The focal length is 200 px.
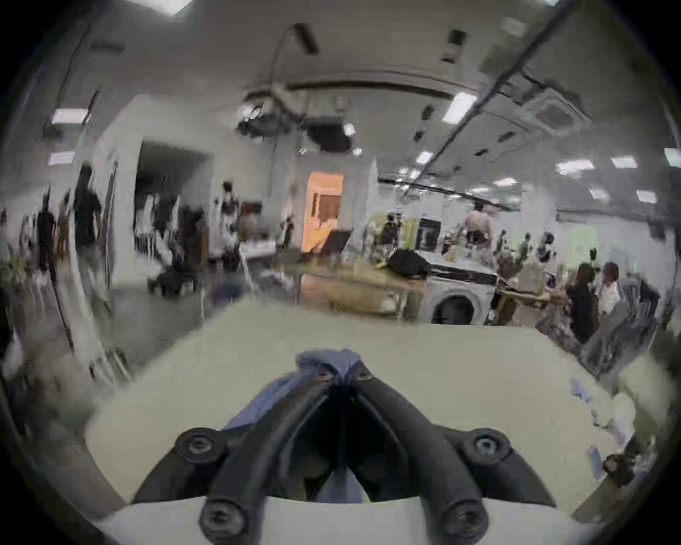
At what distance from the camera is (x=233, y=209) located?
10.205 ft

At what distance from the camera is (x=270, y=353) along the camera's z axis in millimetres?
682

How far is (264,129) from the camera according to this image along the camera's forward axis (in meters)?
4.360

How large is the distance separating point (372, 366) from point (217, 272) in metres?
3.464

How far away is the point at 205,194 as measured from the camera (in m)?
3.699

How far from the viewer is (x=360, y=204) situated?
5915 millimetres

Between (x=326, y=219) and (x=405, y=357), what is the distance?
5.844 metres

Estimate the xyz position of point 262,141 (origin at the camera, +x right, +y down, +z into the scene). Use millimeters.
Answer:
(-2397, -4022, 5038)

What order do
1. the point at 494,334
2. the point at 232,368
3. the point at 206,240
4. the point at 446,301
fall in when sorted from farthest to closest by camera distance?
1. the point at 206,240
2. the point at 446,301
3. the point at 494,334
4. the point at 232,368

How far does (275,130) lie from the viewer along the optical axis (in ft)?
14.754

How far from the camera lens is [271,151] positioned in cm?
515.1

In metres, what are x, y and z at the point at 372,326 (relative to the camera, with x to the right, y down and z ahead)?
(0.164, 0.272, 0.999)

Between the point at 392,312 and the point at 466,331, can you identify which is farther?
the point at 392,312

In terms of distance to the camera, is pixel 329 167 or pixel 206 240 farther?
pixel 329 167

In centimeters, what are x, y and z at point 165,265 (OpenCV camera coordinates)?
(-219.6, -9.2, 190.4)

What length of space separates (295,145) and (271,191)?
5.259ft

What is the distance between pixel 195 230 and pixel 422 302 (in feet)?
14.335

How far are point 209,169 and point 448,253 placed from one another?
490.9cm

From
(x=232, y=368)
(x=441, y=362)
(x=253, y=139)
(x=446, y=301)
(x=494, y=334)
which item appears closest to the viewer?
(x=232, y=368)

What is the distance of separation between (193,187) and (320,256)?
4394 millimetres

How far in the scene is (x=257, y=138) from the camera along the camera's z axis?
487.6 cm

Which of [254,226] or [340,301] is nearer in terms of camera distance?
[340,301]

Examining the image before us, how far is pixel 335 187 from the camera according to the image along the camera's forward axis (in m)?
5.898
